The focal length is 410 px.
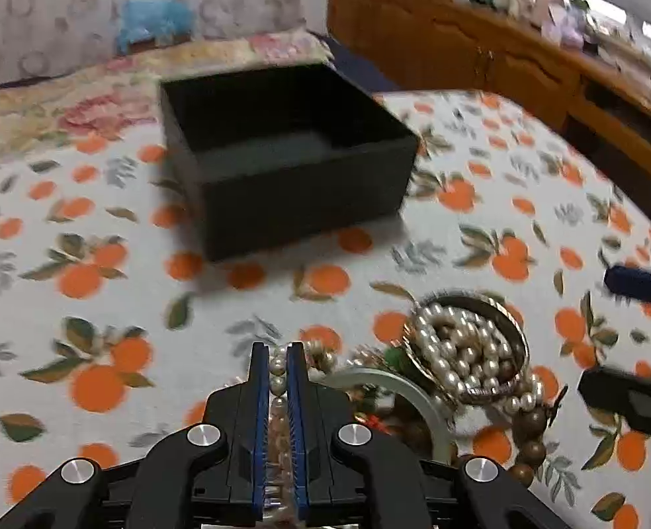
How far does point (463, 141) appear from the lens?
13.70 inches

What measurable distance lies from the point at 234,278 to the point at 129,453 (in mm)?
105

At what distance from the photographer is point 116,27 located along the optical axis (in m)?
1.543

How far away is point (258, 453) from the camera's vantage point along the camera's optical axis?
78 millimetres

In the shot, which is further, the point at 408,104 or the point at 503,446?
the point at 408,104

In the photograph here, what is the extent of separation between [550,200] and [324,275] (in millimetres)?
218

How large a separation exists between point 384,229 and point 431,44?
1.617 meters

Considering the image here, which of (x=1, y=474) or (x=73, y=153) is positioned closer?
(x=1, y=474)

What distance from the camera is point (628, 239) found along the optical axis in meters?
0.291

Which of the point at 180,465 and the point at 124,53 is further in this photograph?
the point at 124,53

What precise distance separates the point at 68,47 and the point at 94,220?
1928mm

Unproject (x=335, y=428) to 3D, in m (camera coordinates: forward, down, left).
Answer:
(0.084, 0.036, -0.003)

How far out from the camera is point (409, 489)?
2.55 inches

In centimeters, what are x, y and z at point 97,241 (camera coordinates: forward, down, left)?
(21.4, -1.3, 13.4)

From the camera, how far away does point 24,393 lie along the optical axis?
0.473 feet

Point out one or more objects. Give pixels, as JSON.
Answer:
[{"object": "pearl strand", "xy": [278, 379]}]

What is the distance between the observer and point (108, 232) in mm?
219

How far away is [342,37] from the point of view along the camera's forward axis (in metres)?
2.038
